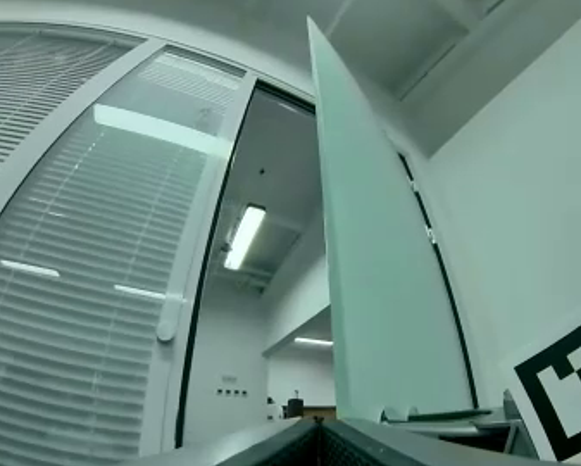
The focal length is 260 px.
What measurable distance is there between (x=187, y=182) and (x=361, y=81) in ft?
6.620

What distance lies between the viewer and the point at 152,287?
450mm

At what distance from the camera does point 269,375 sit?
4059mm

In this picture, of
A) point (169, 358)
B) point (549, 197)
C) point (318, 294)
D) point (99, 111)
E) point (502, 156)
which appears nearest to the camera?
point (169, 358)

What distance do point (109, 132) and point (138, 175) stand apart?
0.185 metres

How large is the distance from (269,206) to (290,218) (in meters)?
0.358

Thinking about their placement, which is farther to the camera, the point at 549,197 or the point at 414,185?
the point at 414,185

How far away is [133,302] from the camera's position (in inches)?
16.43

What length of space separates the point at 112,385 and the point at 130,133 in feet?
2.018

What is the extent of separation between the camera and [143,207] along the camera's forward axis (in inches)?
21.31

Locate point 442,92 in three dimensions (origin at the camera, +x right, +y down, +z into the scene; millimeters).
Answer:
(1365, -1385, 2158)

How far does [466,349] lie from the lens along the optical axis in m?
0.719

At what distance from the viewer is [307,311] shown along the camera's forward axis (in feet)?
10.029

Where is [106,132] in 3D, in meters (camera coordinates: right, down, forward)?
(-0.480, -0.282, 0.621)

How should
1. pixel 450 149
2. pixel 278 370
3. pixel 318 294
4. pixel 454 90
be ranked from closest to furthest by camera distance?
pixel 450 149, pixel 454 90, pixel 318 294, pixel 278 370

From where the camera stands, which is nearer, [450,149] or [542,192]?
[542,192]

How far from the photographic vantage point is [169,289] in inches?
17.82

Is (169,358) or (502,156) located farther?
(502,156)

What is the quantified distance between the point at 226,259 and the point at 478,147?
2.917 metres

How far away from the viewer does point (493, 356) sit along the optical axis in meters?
0.769

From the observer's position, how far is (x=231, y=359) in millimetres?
3935

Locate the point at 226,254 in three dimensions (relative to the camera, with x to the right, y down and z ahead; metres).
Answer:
(-0.816, 0.260, 3.306)

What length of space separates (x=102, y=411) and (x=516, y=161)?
1733mm
